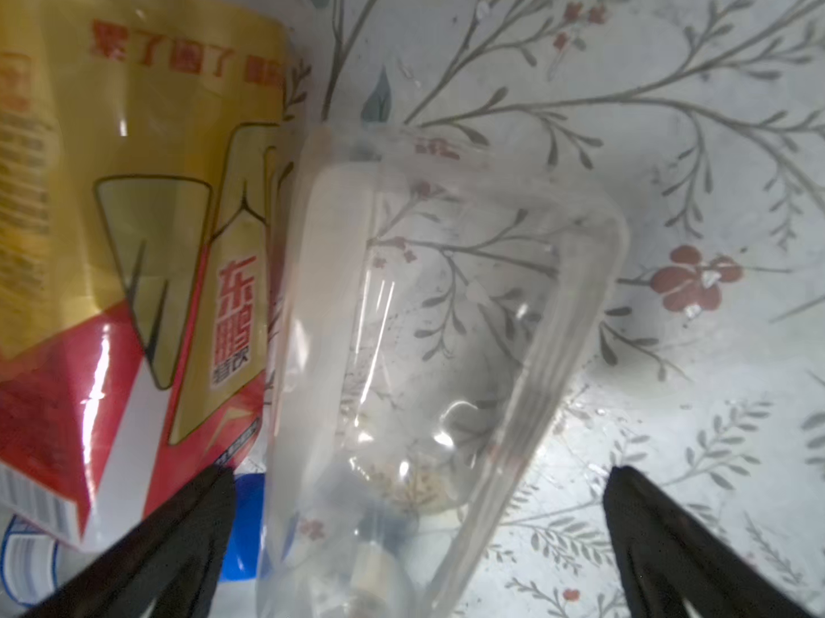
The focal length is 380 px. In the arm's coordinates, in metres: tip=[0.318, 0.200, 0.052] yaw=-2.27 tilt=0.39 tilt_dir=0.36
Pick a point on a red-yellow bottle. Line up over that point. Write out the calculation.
Red-yellow bottle: pixel (131, 231)
Going straight down, the gripper lands at: (457, 391)
Gap right in the image ≈ -0.057 m
Gap up in the image ≈ 0.060 m
Image right, in the arm's axes = (cos(yaw), sin(yaw)) = (cos(-2.27), sin(-2.27)) = (-0.644, -0.765)
Image up, in the arm's axes = (-sin(yaw), cos(yaw)) = (0.765, -0.644)
Move = gap right · image right + gap up · image up = -0.057 · (-0.644, -0.765) + 0.060 · (0.765, -0.644) = (0.083, 0.005) m
Goal = tip + move = (0.318, 0.200) + (0.083, 0.005) = (0.401, 0.205) m
Distance to move = √(0.083² + 0.005²) = 0.083 m
Already lined up (within 0.02 m)? 0.083 ≥ 0.02, so no
